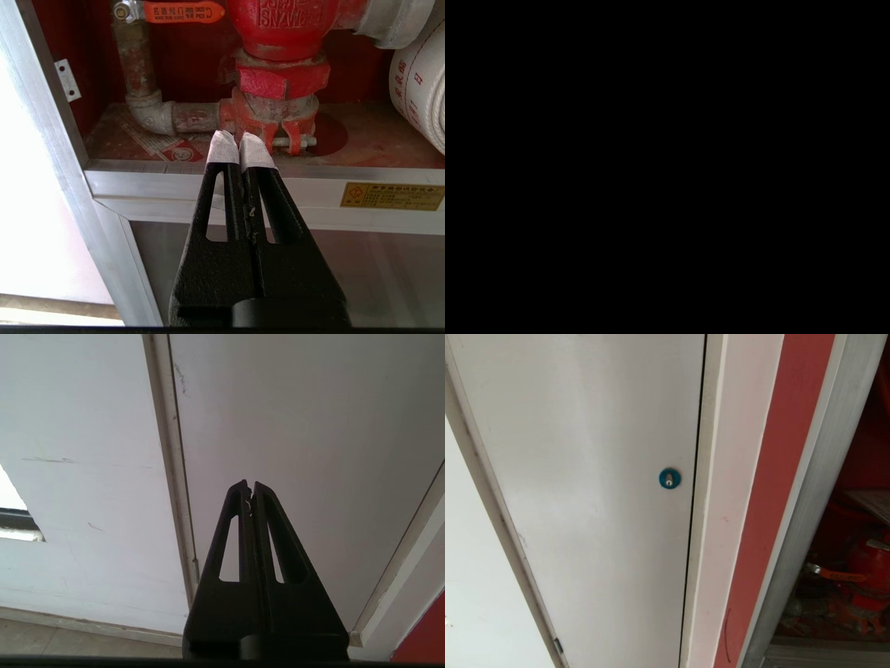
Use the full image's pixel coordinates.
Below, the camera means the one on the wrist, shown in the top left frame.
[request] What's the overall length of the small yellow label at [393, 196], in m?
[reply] Roughly 0.093 m.
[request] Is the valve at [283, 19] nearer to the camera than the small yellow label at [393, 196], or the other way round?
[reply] The valve, I think.
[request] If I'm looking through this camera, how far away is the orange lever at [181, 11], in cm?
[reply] Approximately 27.5 cm.
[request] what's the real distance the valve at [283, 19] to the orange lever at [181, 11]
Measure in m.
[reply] ~0.085 m
